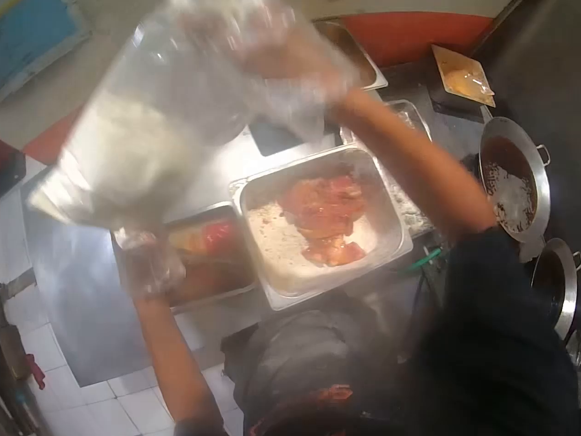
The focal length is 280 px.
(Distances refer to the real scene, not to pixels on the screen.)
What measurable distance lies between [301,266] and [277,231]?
0.101 m

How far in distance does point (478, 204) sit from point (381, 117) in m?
0.147

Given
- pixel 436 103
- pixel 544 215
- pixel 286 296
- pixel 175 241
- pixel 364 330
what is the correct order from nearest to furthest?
pixel 364 330, pixel 286 296, pixel 175 241, pixel 544 215, pixel 436 103

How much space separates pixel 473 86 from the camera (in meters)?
1.019

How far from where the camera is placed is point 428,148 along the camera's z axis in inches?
8.97

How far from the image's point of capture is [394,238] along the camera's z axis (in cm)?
62.7

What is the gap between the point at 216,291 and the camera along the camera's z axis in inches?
24.84

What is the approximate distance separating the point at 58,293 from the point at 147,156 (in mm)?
650

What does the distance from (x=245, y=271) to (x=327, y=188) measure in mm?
268

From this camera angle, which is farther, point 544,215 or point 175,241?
point 544,215

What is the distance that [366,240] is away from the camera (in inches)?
26.36

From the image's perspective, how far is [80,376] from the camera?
17.98 inches

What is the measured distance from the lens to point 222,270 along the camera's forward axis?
61.5cm

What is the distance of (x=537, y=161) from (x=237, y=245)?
1.231 m

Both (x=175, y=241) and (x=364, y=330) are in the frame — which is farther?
(x=175, y=241)

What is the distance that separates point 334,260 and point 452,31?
1047 millimetres

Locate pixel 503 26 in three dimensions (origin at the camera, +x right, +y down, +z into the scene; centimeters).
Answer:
(100.8, -91.2, 80.0)

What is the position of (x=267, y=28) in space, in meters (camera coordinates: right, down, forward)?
(-0.016, -0.126, 0.156)

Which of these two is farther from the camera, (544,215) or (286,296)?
(544,215)

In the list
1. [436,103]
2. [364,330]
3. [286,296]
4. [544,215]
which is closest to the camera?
[364,330]

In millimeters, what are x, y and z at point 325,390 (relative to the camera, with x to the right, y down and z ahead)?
(34, 170, 237)

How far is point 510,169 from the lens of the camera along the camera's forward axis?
2.722ft

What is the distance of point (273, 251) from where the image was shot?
66.4 centimetres
